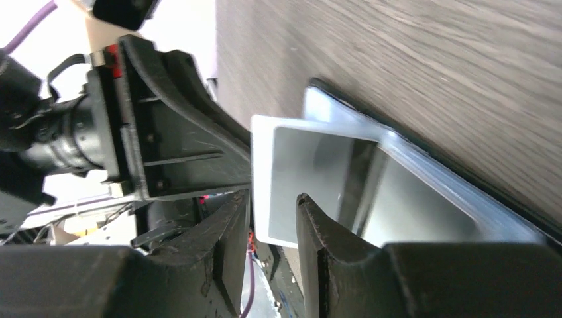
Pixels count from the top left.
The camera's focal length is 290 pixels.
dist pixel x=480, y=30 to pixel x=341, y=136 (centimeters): 6.6
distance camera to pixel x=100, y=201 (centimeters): 64.5
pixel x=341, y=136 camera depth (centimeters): 13.9
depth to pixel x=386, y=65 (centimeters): 13.0
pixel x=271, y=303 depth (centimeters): 41.1
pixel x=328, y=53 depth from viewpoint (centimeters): 17.2
